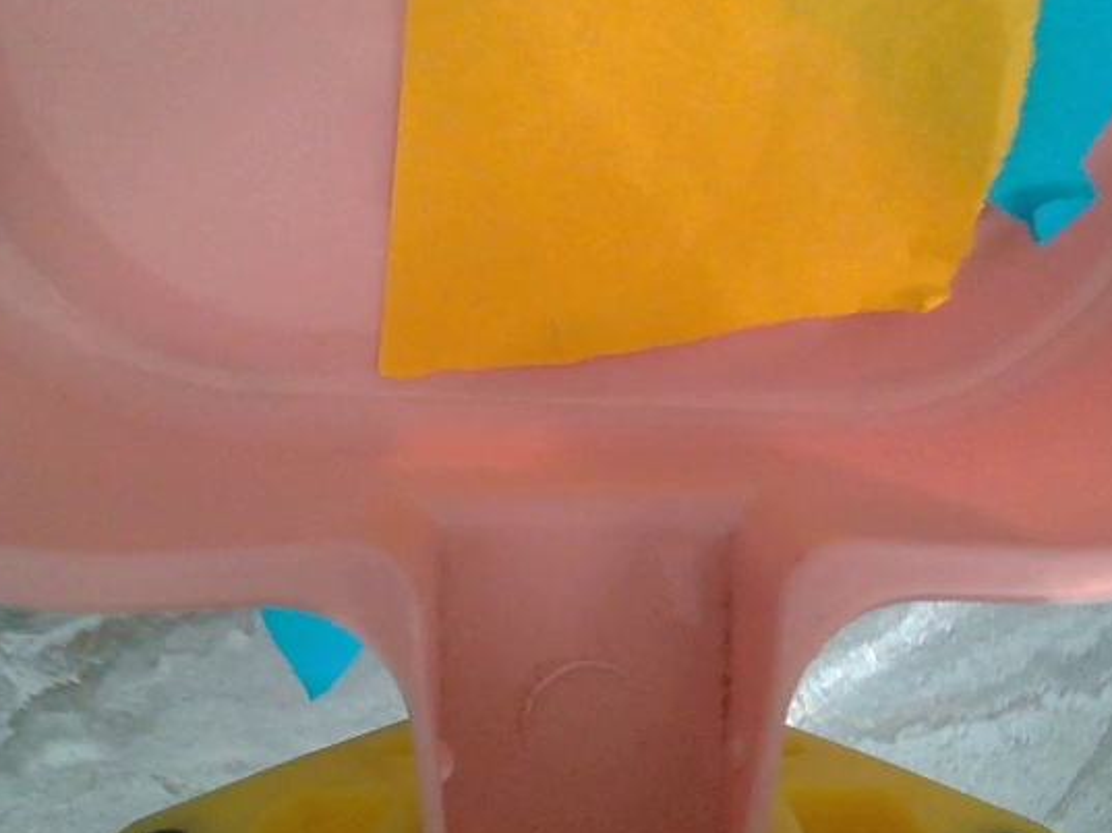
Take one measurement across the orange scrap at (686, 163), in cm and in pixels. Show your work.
Physical span: about 5.9 cm
Opposite edges: (394, 163), (1001, 163)
Apparent span = 1001 - 394 = 607 px
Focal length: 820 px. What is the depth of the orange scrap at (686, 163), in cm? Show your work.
Distance = focal length * physical span / apparent span = 820 * 5.9 / 607 = 8.0 cm
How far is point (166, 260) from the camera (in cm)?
8.1
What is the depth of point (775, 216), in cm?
8.0
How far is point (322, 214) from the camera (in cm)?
8.1
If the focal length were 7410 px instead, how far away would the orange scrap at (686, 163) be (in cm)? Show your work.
Distance = focal length * physical span / apparent span = 7410 * 5.9 / 607 = 72.0 cm
